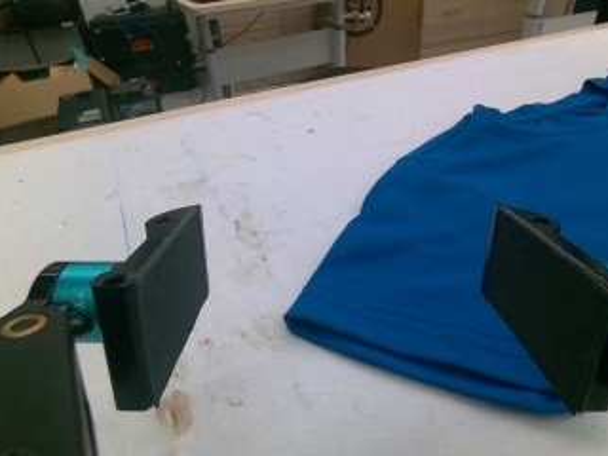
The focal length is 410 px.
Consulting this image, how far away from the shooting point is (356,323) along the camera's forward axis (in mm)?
159

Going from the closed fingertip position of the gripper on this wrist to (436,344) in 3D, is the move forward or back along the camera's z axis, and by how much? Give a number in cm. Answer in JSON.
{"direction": "forward", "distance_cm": 3.6}

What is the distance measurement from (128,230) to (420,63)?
371 mm

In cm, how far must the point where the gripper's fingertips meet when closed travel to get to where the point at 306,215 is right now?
11.1

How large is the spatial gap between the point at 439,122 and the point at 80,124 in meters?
1.280

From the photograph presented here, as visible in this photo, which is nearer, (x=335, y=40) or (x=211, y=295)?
(x=211, y=295)

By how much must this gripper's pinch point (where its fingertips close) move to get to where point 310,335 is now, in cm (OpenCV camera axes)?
(-0.9, 3.4, 4.3)

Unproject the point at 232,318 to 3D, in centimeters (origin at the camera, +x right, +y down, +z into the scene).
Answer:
(-2.8, 3.6, 16.4)

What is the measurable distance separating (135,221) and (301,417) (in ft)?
0.483

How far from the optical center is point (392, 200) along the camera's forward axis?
0.742 ft

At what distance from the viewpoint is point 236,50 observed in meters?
1.587

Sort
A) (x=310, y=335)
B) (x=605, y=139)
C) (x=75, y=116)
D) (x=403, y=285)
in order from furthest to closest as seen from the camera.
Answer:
(x=75, y=116) > (x=605, y=139) > (x=403, y=285) > (x=310, y=335)

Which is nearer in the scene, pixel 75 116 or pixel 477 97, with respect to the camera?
pixel 477 97

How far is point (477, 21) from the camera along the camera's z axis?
2.274 m

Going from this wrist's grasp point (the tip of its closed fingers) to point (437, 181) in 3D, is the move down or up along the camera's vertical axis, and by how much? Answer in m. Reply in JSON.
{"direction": "up", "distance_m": 0.033}

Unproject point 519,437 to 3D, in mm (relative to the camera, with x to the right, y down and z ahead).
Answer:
(64, 63, 121)

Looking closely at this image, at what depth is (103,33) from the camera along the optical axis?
75.34 inches

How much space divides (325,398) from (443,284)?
7.4 cm

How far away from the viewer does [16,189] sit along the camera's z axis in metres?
0.267

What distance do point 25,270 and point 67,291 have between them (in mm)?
148

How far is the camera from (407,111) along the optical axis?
33.9 centimetres

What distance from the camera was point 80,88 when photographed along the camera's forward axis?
193.8 centimetres

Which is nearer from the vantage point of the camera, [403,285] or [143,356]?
[143,356]

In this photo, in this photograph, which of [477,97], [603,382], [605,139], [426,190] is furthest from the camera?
[477,97]

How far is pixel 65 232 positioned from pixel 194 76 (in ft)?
6.880

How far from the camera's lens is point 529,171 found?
243mm

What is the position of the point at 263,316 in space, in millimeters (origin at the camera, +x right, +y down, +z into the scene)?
(-16, 35, 165)
